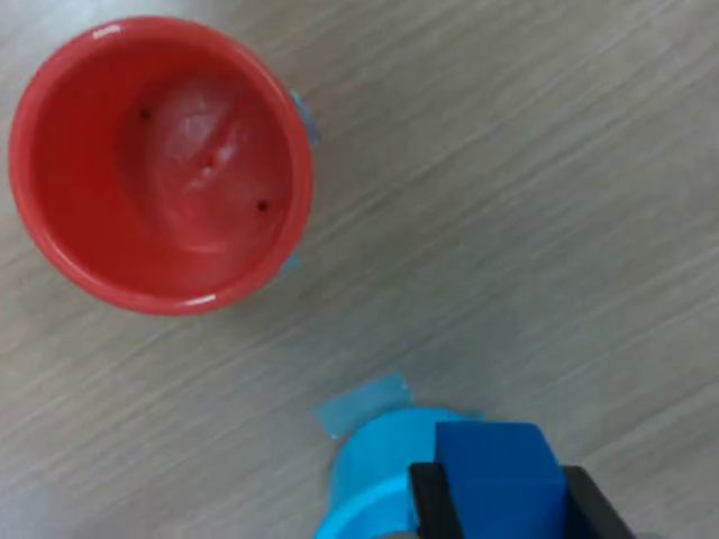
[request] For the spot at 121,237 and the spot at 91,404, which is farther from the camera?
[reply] The spot at 91,404.
